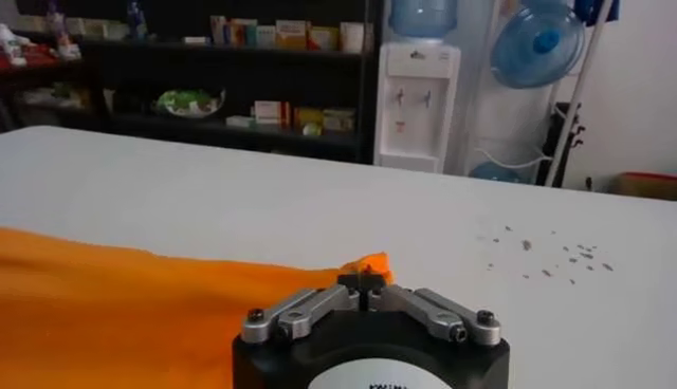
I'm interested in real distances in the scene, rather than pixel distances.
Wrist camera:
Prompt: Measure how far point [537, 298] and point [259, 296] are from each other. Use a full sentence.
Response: The distance of point [537, 298] from point [259, 296] is about 23 cm.

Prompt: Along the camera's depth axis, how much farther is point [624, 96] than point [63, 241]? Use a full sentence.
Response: Along the depth axis, point [624, 96] lies beyond point [63, 241] by 116 cm.

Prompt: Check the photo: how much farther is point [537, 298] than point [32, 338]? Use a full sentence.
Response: Measured from the camera, point [537, 298] sits behind point [32, 338] by 5 cm.

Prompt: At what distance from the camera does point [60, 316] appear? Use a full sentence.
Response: Point [60, 316] is at a depth of 25 cm.

